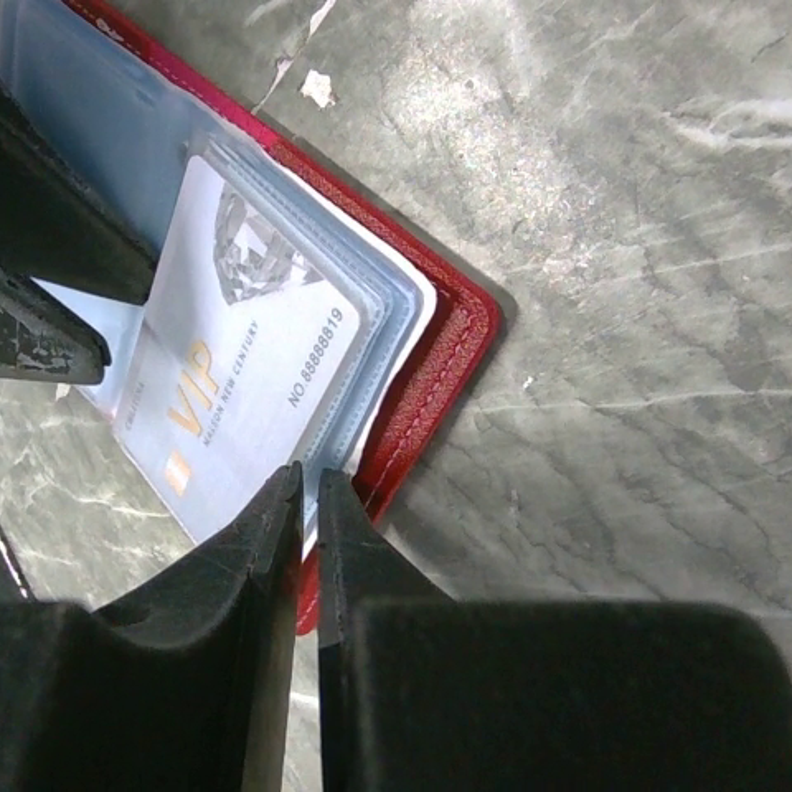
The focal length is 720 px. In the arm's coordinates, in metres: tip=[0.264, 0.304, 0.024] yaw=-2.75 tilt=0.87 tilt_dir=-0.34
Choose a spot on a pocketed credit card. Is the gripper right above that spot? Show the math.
Pocketed credit card: pixel (248, 337)
Where the gripper would land: (345, 464)
Offset right in the picture ≈ -0.019 m
Offset up in the picture ≈ 0.027 m
Picture right, in the arm's axes = (cos(yaw), sin(yaw)) = (cos(-2.75), sin(-2.75)) = (-0.924, -0.382)
Picture up, in the arm's axes = (-sin(yaw), cos(yaw)) = (0.382, -0.924)
Move = offset right × picture right + offset up × picture up = -0.019 × (-0.924, -0.382) + 0.027 × (0.382, -0.924) = (0.028, -0.018) m
Goal = tip + move = (0.264, 0.304) + (0.028, -0.018) = (0.292, 0.286) m
Length of the move = √(0.028² + (-0.018)²) = 0.033 m
Lined up (within 0.02 m)? 0.033 ≥ 0.02, so no
